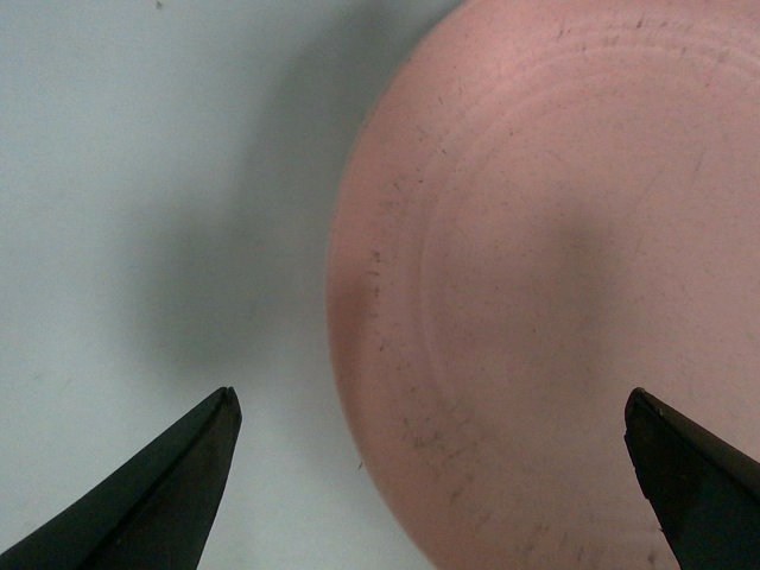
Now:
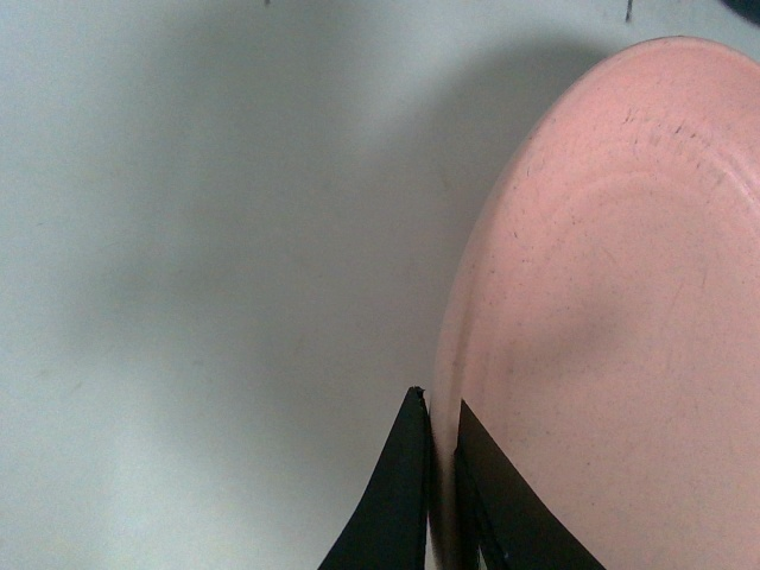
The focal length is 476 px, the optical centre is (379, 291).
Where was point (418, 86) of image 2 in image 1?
[324, 25]
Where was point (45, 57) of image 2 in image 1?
out of view
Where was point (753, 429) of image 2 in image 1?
out of view
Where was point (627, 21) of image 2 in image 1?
out of view
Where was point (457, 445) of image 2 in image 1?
on the gripper
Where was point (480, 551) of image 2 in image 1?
on the gripper
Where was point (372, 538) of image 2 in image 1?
on the gripper
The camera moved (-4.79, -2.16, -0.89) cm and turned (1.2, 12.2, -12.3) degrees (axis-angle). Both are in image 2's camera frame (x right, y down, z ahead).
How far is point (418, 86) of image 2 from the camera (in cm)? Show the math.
Match in image 1: (324, 25)
Lens distortion: small
Without the rotation = (324, 25) rotated by (-1.2, -12.2, 12.3) degrees = (279, 12)
Parallax in x = 279 - 418 = -139 px
Pixels from centre = 279 - 379 = -100 px
Depth = (focal length * move right - pixels from centre * move ahead) / parallax = (476 * (-4.79) - (-100) * (-0.89)) / (-139) = (-2280.04 - 89) / (-139) = -2369.04 / (-139) = 17.0 cm
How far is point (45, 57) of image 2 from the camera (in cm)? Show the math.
Match in image 1: out of view, so can't triangulate
Depth: about 13.9 cm
